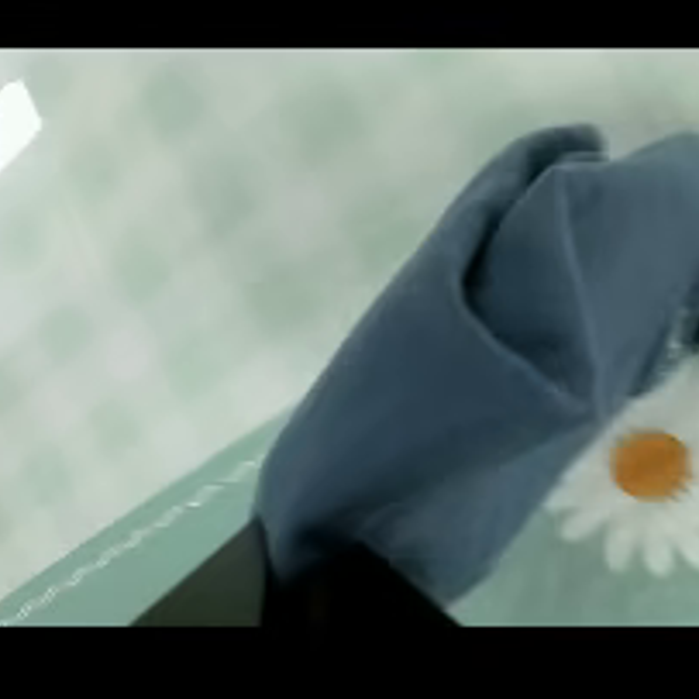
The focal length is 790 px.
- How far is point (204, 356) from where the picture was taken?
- 54.4 centimetres
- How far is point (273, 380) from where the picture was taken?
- 52.7 centimetres
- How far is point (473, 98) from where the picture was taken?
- 46.2 centimetres
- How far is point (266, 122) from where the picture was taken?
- 51.0 centimetres
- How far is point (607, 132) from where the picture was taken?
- 43.7 centimetres
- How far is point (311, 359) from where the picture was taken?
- 51.5 centimetres
